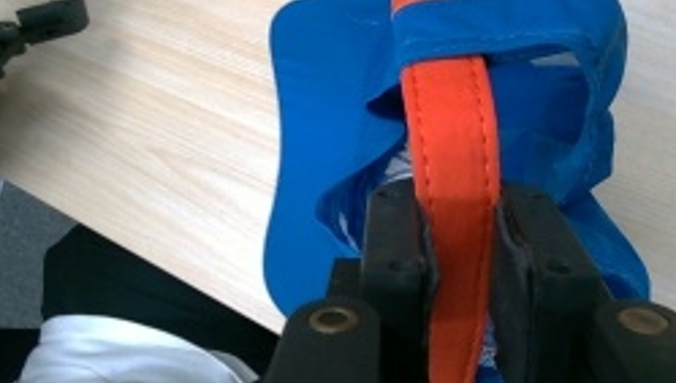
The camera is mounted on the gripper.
Is it the spot at column 4, row 297 or the spot at column 408, row 286 that's farther from the camera?
spot at column 4, row 297
Is it the spot at column 215, row 180 or the spot at column 55, row 267 that's farther from the camera?
spot at column 55, row 267
Is it the spot at column 204, row 194 or the spot at column 39, row 289 that's farther from the camera?
spot at column 39, row 289
What depth would a depth sensor at the camera report for the spot at column 308, row 370 in inches?
2.5
What's the straight distance from the spot at column 55, row 267 over to the spot at column 4, row 297 in inches?
41.4
